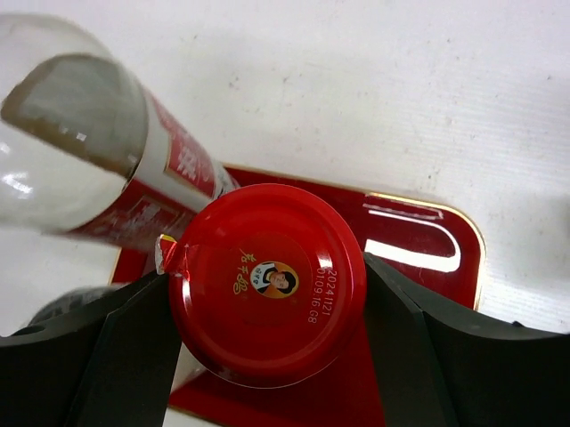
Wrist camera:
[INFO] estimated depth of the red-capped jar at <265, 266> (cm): 11
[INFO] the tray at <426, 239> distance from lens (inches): 9
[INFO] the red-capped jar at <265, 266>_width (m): 0.06
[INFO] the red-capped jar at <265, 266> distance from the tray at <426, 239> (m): 0.17
